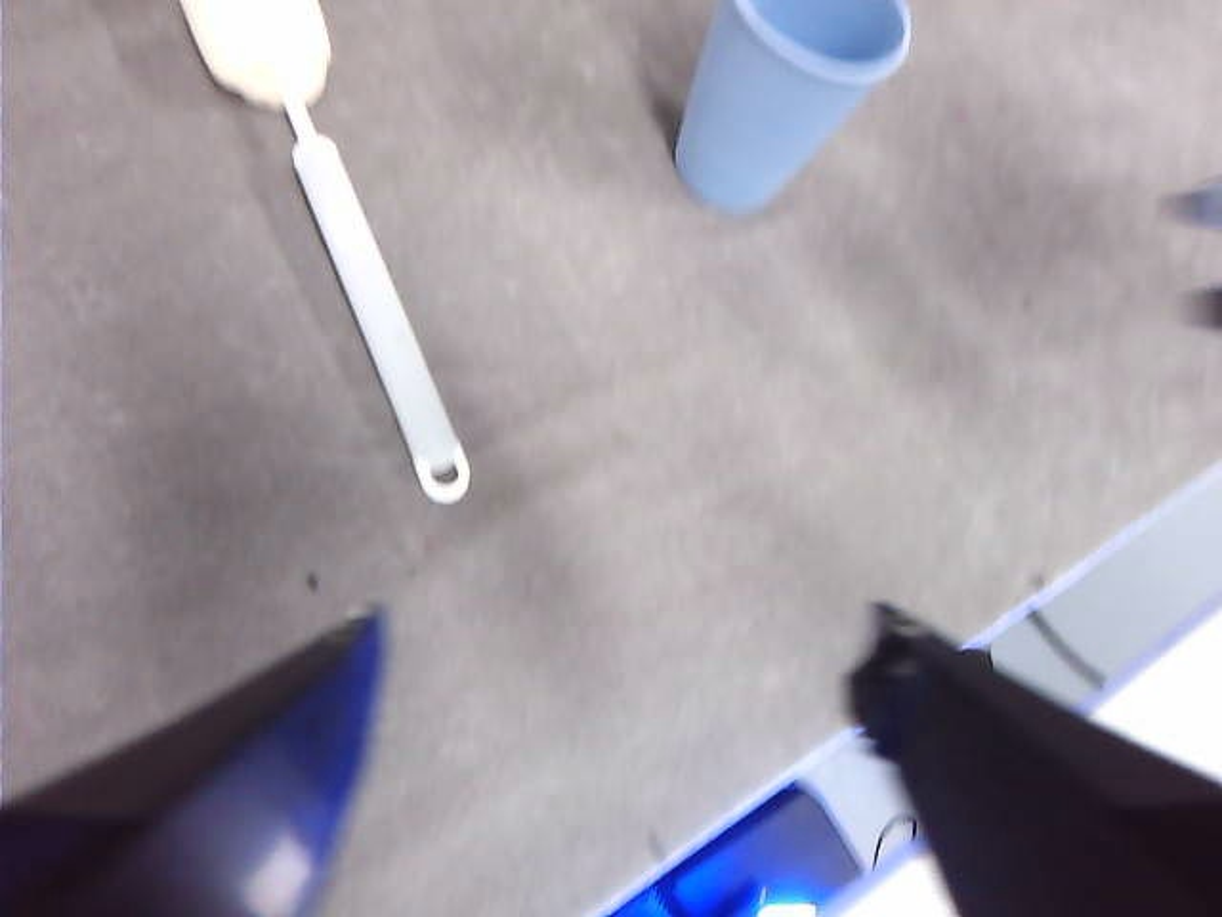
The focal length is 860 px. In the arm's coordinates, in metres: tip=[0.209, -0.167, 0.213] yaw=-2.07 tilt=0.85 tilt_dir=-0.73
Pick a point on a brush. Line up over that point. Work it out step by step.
Brush: at (363, 287)
Spot straight below the gripper: (482, 784)
Error right in the image ≈ -0.064 m
Error up in the image ≈ 0.187 m
Image right, in the arm's axes = (cos(yaw), sin(yaw)) = (cos(-2.07), sin(-2.07)) = (-0.479, -0.878)
Image up, in the arm's axes = (-sin(yaw), cos(yaw)) = (0.878, -0.479)
Move = error right · image right + error up · image up = -0.064 · (-0.479, -0.878) + 0.187 · (0.878, -0.479) = (0.195, -0.033) m
Target = tip + move = (0.209, -0.167) + (0.195, -0.033) = (0.404, -0.200) m
Length of the move = √(0.195² + (-0.033)²) = 0.198 m
Already lined up (within 0.02 m)? 0.198 ≥ 0.02, so no
